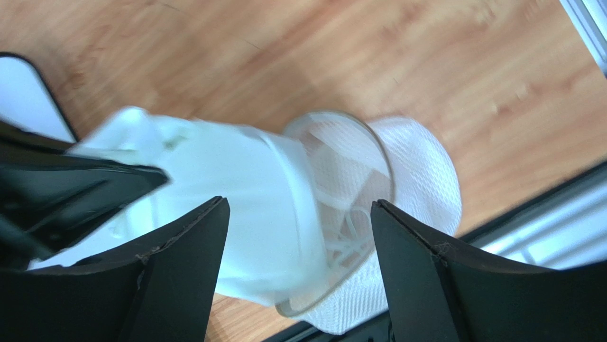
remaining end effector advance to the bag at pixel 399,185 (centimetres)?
9.5 centimeters in the pointing direction.
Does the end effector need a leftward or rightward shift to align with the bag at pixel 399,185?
Easy: right.
